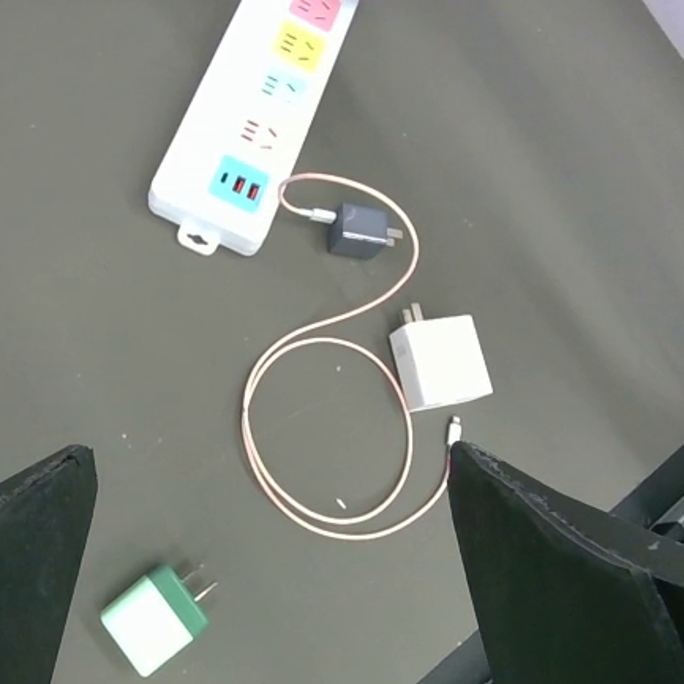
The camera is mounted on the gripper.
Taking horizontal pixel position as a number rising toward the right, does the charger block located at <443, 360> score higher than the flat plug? Yes.
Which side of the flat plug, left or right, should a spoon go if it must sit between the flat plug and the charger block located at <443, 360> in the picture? Right.
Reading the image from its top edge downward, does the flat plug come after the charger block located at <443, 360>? Yes.
